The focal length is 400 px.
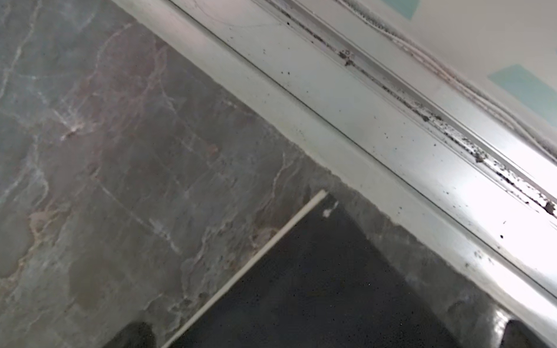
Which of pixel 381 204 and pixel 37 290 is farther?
pixel 37 290

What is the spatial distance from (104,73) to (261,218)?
0.06 meters

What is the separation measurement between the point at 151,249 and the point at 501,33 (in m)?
0.11

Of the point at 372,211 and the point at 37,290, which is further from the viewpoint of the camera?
the point at 37,290

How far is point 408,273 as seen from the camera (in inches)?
4.15

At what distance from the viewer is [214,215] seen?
116 millimetres

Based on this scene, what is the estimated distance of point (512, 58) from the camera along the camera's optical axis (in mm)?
87

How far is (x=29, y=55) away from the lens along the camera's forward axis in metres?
0.12

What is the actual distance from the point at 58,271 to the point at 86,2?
7.4 centimetres

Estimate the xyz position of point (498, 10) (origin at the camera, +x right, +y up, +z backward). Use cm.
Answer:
(4.6, 3.2, -7.5)

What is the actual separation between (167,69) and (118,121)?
0.066ft

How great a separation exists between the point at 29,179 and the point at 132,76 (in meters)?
0.04

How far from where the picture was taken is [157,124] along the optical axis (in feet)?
0.39

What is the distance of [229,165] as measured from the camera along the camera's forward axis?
11.5cm

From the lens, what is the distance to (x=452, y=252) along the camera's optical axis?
0.10 m

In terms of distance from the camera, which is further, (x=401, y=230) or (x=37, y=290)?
(x=37, y=290)

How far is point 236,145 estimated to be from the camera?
0.11 m

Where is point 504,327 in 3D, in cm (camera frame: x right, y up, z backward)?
(5.7, -3.6, -9.7)

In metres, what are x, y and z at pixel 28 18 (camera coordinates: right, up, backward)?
(-0.073, 0.044, -0.123)

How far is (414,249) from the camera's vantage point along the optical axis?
0.345 ft
